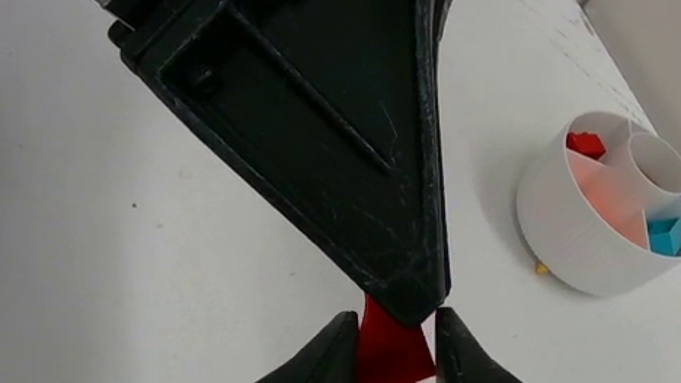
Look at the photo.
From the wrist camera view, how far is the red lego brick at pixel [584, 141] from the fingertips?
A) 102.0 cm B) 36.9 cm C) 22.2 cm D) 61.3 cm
B
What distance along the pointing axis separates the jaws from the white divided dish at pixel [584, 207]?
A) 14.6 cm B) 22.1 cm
B
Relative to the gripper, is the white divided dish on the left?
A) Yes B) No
B
